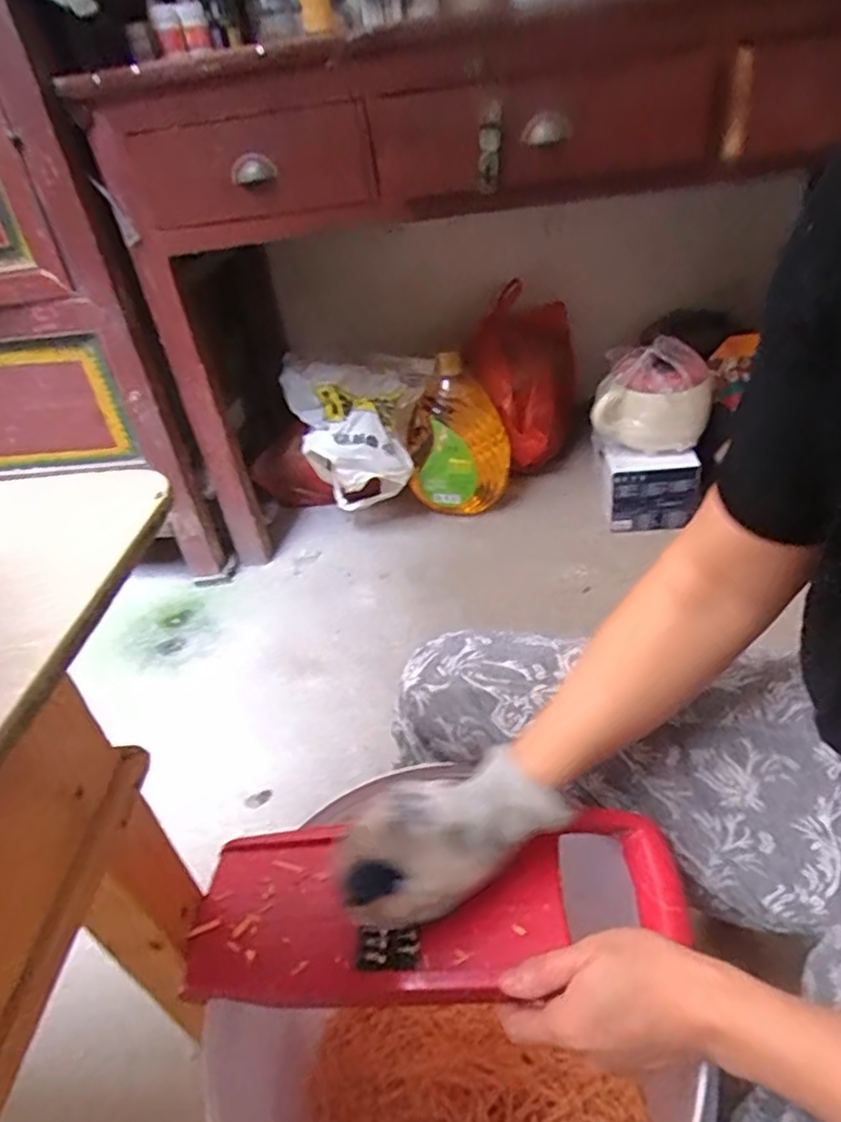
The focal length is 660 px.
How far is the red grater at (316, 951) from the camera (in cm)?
42.3
